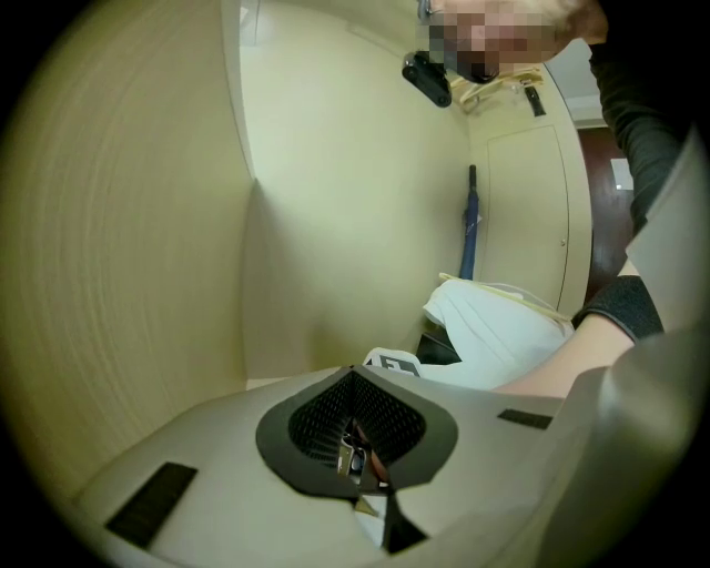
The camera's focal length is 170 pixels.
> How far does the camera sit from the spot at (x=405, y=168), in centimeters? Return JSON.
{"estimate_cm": 50.9}
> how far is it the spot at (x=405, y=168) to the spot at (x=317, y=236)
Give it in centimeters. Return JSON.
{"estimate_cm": 40.2}
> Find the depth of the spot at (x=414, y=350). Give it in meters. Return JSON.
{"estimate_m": 0.712}
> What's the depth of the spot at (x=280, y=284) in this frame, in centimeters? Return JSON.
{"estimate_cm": 42.4}
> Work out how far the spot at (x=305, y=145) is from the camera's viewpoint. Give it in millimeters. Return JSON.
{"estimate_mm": 370}
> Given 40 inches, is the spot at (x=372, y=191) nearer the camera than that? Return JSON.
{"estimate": true}
